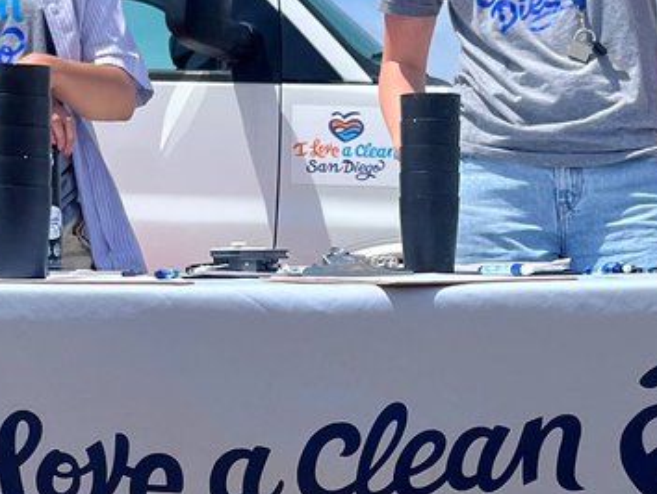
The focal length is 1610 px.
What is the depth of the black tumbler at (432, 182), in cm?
306.1
